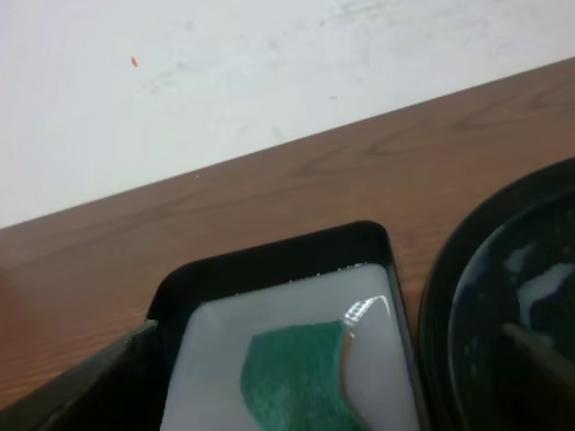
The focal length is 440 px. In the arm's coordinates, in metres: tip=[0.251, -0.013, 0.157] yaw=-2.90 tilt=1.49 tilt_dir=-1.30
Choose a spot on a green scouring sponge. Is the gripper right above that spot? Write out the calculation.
Green scouring sponge: at (292, 367)
Spot straight below the gripper: below the image
Gap right in the image ≈ -0.059 m
Gap up in the image ≈ 0.103 m
Image right, in the arm's axes = (cos(yaw), sin(yaw)) = (cos(-2.90), sin(-2.90)) = (-0.971, -0.239)
Image up, in the arm's axes = (-sin(yaw), cos(yaw)) = (0.239, -0.971)
Move = gap right × image right + gap up × image up = -0.059 × (-0.971, -0.239) + 0.103 × (0.239, -0.971) = (0.082, -0.086) m
Goal = tip + move = (0.251, -0.013) + (0.082, -0.086) = (0.333, -0.099) m
Distance to move = √(0.082² + (-0.086)²) = 0.119 m
Lined up (within 0.02 m)? 0.119 ≥ 0.02, so no
